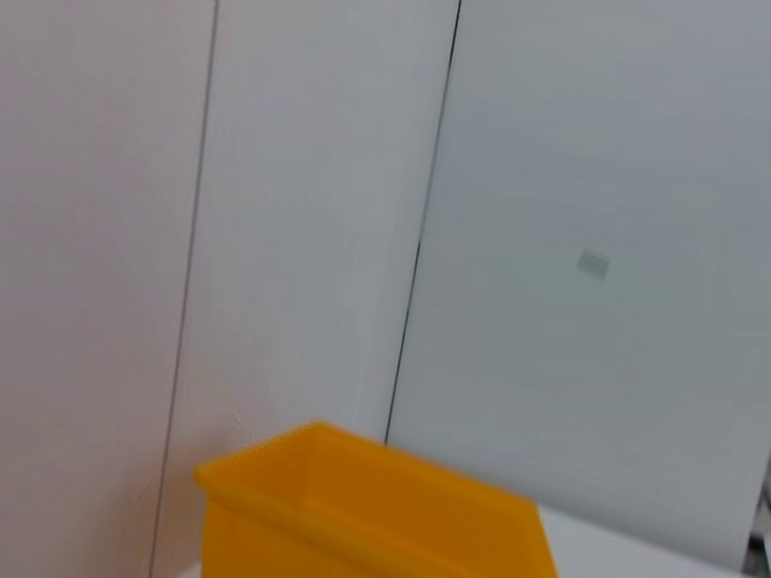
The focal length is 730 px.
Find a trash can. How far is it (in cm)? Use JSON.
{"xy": [362, 506], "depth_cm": 55.1}
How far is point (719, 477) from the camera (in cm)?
75.0
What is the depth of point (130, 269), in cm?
45.7
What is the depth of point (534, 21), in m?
0.77
